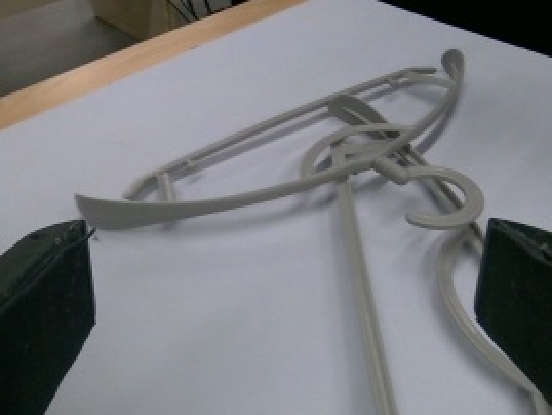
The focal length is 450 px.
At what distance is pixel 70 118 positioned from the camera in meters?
0.413

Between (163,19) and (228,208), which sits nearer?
(228,208)

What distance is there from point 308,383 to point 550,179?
0.271 metres

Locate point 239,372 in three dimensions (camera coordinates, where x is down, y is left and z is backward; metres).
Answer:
(0.093, 0.021, -0.248)

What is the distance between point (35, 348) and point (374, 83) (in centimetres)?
43.4

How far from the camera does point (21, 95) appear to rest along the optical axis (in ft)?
1.554

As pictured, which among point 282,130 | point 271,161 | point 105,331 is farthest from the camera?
point 282,130

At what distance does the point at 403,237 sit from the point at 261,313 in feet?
0.396

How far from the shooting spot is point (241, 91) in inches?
18.12

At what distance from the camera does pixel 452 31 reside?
1.890 ft

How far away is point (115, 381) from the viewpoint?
24.0 centimetres

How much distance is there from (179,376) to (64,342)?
0.181 meters

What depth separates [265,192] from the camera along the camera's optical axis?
0.322 metres

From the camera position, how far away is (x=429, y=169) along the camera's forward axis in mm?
332

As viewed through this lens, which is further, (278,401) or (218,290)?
(218,290)

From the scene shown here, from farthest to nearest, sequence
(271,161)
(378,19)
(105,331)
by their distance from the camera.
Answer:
(378,19), (271,161), (105,331)

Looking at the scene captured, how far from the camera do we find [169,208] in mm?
310

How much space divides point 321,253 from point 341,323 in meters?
0.055

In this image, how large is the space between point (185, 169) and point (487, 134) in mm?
274

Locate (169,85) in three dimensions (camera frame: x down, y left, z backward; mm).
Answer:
(-129, 113, -463)

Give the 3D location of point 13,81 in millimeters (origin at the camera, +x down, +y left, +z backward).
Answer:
(-464, 966, -1558)

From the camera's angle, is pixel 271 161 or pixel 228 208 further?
pixel 271 161

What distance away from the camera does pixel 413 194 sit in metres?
0.361
